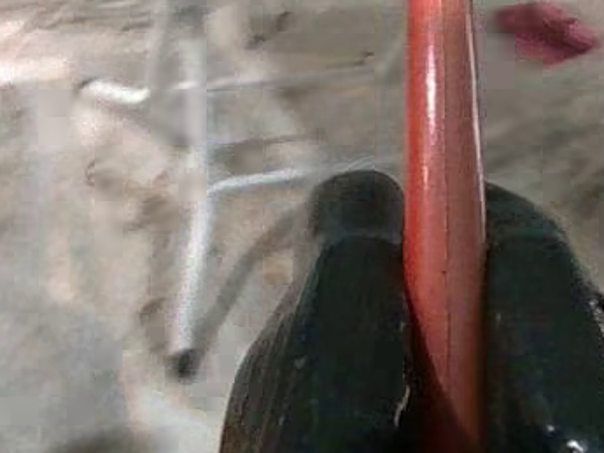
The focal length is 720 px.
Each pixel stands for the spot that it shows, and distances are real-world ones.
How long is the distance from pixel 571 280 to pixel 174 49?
0.955 meters

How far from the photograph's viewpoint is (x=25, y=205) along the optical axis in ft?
3.545

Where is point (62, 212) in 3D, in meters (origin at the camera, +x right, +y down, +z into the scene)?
(-0.343, -0.022, 1.082)

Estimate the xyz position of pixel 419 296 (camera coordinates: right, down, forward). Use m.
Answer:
(0.011, 0.007, 0.068)

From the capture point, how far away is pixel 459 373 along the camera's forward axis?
2.57 inches

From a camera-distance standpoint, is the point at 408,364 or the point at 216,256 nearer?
the point at 408,364

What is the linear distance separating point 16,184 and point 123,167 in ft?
0.500

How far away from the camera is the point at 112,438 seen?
89.2cm

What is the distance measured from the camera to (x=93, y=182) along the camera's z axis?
1.127 metres

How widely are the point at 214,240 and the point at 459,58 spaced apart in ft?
3.334

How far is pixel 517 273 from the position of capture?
6.6 cm

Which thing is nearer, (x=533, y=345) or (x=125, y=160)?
(x=533, y=345)

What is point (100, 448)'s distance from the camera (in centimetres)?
88.4

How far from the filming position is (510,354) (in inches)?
2.34

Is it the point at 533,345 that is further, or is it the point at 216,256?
the point at 216,256

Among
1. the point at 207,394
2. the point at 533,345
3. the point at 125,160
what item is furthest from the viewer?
the point at 125,160

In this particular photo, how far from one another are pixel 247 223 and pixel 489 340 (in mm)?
1053

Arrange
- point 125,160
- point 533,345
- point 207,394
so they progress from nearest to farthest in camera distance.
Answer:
1. point 533,345
2. point 207,394
3. point 125,160

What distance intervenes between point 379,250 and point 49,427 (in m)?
0.902

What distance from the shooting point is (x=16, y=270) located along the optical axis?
39.78 inches

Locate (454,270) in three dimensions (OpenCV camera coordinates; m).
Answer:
(0.015, 0.004, 0.068)

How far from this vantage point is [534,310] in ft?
0.201
